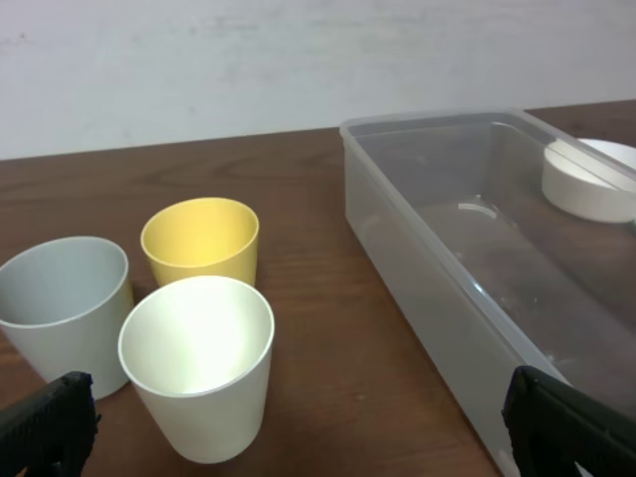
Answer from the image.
Would a small leftward step of the gripper, as seen by the wrist camera, shrink its side-to-side gap to the yellow cup at 202,232? Format: JSON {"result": "yes"}
Looking through the wrist camera, on which side of the gripper would you find the yellow cup at 202,232: left or right? Format: JSON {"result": "left"}
